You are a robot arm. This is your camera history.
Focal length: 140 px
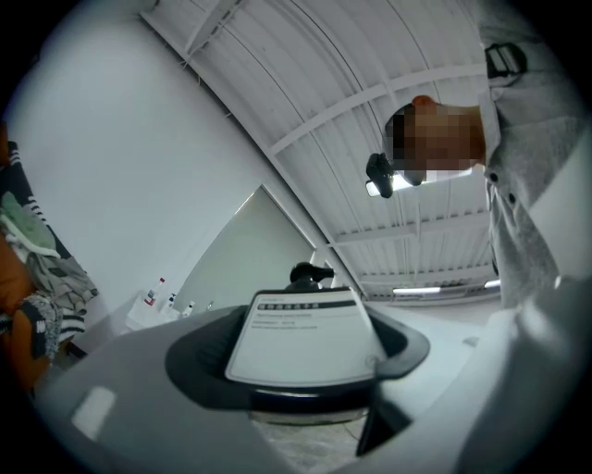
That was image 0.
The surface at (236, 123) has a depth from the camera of 144 centimeters.
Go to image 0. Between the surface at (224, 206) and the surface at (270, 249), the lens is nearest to the surface at (224, 206).
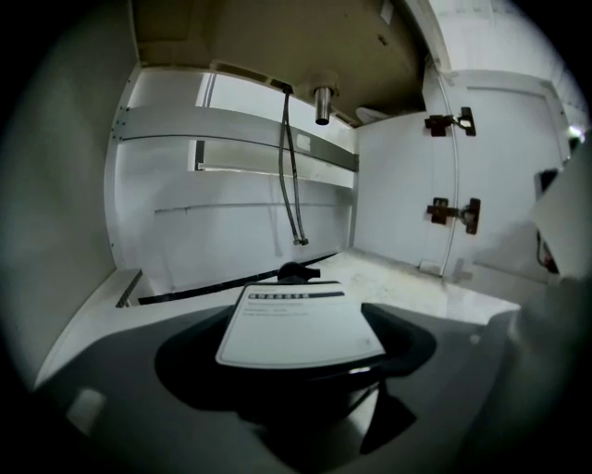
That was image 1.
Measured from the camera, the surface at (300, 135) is 41 centimeters away.
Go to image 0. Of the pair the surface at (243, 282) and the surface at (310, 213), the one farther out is the surface at (310, 213).
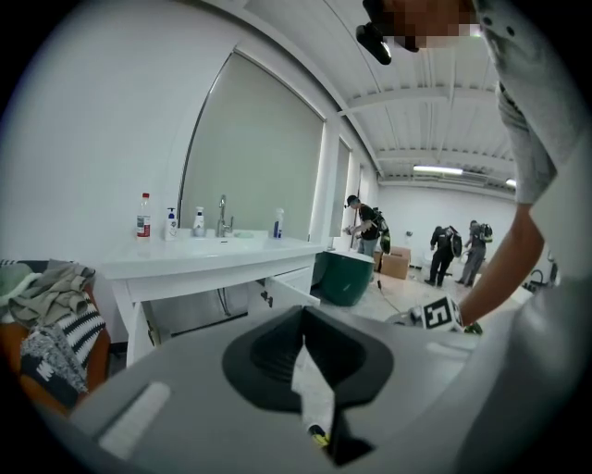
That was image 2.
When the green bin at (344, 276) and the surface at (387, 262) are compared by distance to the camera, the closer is the green bin at (344, 276).
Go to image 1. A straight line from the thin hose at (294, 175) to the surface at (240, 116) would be 22 centimeters long.
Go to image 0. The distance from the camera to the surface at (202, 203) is 110 centimeters.
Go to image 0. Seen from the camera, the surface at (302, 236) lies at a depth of 243 centimeters.
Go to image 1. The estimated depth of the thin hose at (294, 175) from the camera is 38 centimeters.
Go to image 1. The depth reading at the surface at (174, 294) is 33 centimeters.
